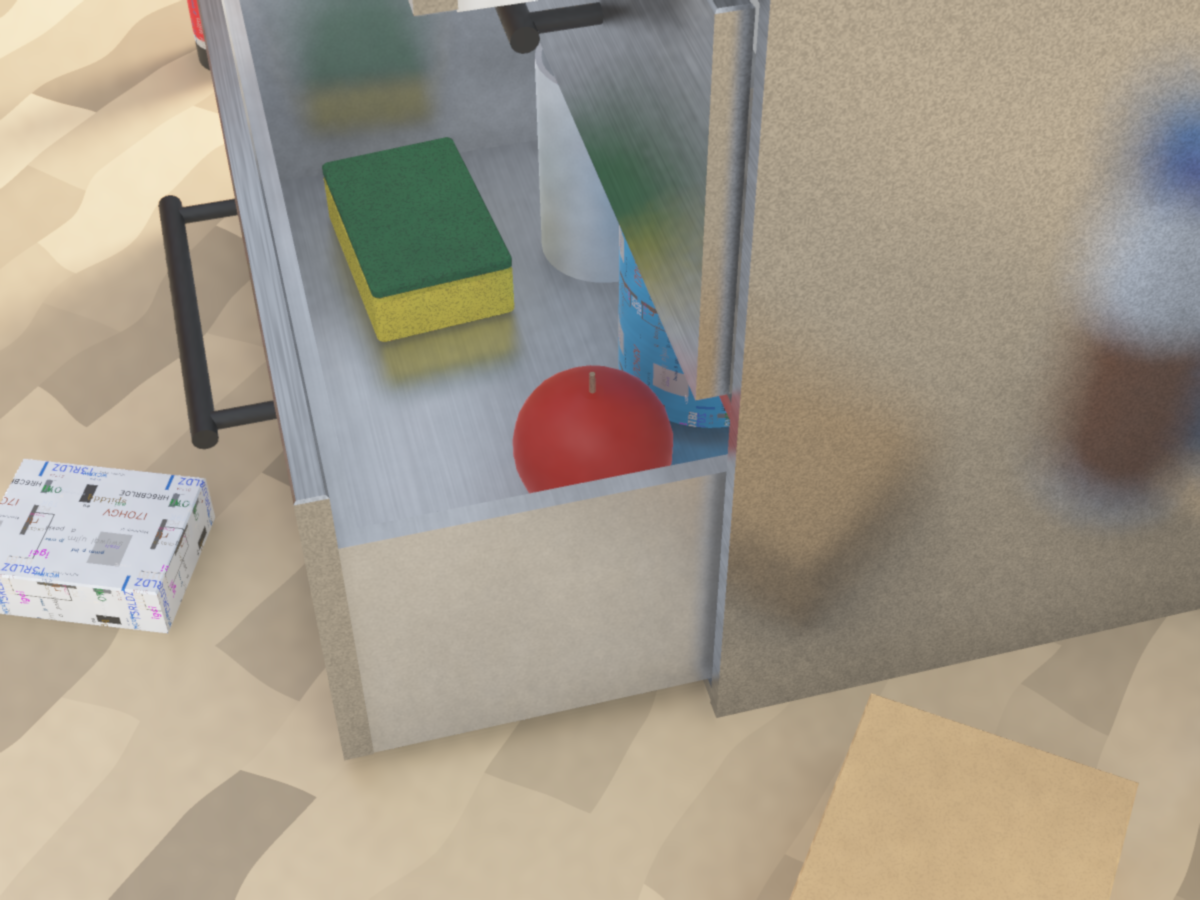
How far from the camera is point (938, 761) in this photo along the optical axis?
64.0 centimetres

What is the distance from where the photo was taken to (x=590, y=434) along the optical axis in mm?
721

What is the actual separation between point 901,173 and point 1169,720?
30.2cm

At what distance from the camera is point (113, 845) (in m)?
0.667

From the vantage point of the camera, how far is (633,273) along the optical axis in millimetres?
758

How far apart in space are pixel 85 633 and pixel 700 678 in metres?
0.264

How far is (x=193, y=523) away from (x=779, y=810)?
28.3 cm

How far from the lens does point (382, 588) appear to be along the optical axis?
0.617 metres

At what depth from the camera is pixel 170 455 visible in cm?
81.2

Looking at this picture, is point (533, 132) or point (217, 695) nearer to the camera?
point (217, 695)

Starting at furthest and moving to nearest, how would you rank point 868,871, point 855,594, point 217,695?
1. point 217,695
2. point 855,594
3. point 868,871

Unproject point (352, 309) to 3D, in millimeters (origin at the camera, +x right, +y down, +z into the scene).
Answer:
(-124, -71, 866)

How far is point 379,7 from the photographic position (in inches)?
34.67

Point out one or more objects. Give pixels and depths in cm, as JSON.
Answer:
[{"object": "sponge", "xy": [418, 239], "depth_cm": 84.9}]

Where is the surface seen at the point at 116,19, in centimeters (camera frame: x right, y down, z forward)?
(-30.1, -26.8, 107.3)

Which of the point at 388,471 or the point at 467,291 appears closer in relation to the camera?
the point at 388,471

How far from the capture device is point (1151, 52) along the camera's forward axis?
0.515 metres

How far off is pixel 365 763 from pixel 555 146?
1.030ft
